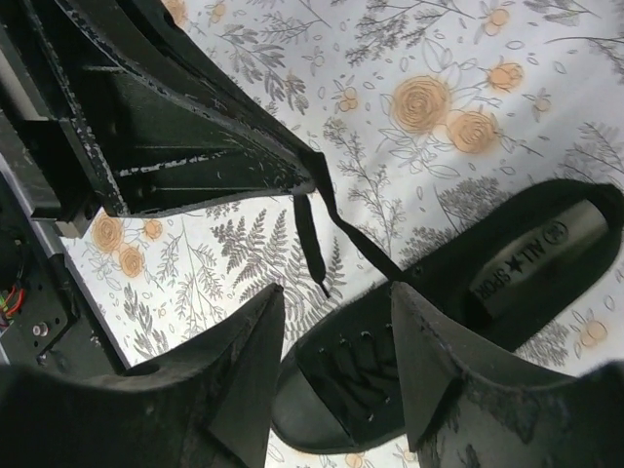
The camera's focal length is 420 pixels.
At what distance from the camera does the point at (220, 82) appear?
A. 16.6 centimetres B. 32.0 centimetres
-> A.
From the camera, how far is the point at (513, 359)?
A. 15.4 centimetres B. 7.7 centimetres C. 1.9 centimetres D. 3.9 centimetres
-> B.
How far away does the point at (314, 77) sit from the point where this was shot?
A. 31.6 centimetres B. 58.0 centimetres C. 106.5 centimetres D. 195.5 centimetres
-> A.
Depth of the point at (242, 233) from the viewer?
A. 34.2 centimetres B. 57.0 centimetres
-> A.
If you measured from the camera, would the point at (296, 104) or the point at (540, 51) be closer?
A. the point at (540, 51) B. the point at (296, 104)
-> A.
